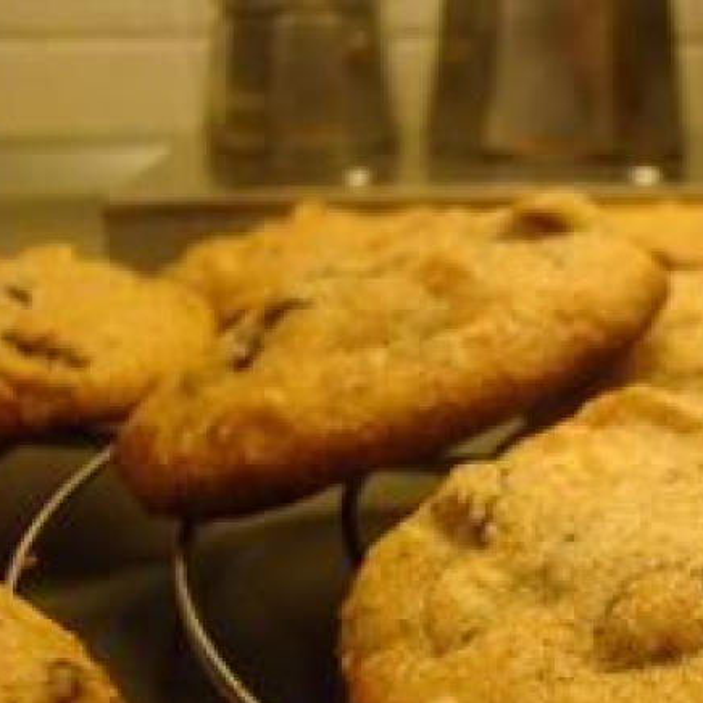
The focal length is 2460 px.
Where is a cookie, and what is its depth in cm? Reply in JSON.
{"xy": [387, 361], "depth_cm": 32.2}
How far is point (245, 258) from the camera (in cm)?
41.9
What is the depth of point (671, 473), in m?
0.291
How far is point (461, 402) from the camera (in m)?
0.316
